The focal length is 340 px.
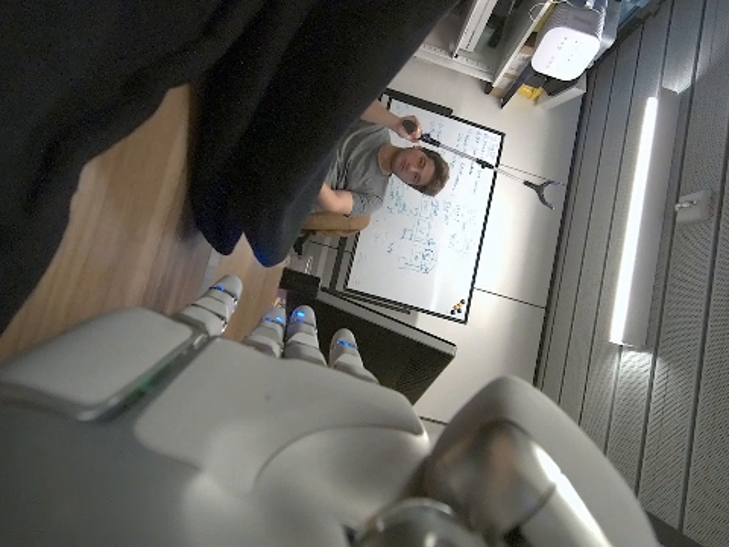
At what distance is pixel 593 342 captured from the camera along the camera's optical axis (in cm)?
185.3

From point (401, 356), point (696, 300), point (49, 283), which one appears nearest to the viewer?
point (49, 283)

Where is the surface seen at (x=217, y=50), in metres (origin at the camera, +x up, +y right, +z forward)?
(0.088, -0.063, 0.150)

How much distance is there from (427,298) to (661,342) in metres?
1.14

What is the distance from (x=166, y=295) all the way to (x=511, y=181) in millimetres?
2556

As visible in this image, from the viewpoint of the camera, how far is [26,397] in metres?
0.05

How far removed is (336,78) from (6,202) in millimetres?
132

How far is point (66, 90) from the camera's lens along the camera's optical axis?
0.333 feet

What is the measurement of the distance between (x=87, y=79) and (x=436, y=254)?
6.693ft

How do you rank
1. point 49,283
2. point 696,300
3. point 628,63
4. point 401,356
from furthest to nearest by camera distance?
point 628,63 → point 696,300 → point 401,356 → point 49,283

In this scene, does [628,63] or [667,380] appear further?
[628,63]

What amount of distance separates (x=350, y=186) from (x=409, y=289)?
0.74 meters

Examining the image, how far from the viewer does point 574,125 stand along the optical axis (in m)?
2.46

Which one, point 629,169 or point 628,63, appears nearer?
point 629,169

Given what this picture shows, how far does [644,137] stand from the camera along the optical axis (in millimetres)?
1649

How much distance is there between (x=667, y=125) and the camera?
1.64m

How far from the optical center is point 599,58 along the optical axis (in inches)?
94.24

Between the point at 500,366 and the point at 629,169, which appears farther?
the point at 500,366

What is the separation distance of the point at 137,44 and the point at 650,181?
213.0 centimetres

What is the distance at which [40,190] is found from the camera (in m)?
0.10

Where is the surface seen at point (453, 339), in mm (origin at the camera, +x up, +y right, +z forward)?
(-425, 622, 2295)

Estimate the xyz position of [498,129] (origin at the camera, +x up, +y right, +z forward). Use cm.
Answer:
(88.4, 90.3, 222.9)

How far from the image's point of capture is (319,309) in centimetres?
68.8
